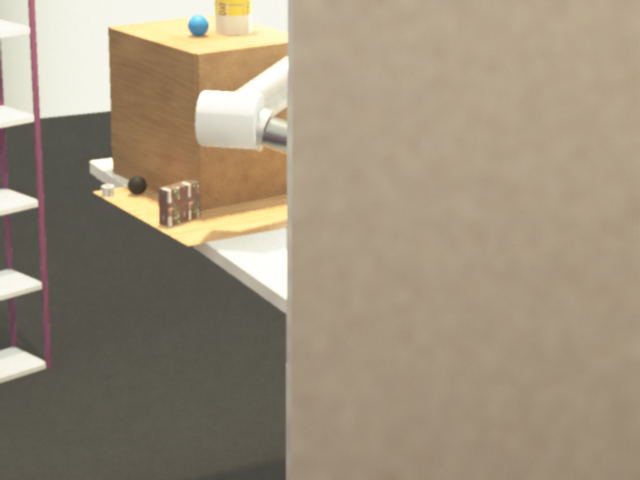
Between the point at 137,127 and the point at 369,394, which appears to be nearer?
the point at 369,394

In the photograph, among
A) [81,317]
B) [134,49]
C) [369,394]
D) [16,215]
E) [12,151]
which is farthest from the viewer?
[12,151]

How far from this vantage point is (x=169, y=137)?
3203 millimetres

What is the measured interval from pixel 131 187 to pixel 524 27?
955mm

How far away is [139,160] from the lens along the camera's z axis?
3322 mm

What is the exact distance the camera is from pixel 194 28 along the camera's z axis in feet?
10.554

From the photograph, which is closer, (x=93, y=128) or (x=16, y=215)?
(x=16, y=215)

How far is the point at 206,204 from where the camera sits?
316.8 cm

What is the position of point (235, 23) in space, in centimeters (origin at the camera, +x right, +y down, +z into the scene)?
(-17.5, -44.8, 325.1)

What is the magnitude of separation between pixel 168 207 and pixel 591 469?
971 millimetres

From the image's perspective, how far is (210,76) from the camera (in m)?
3.095

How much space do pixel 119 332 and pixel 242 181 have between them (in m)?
1.886

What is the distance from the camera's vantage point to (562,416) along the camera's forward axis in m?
2.996

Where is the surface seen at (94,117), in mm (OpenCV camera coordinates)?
(-1111, -603, 7733)

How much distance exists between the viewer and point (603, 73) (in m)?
2.811

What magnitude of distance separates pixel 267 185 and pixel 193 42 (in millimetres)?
330

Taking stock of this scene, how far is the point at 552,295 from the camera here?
9.515 ft
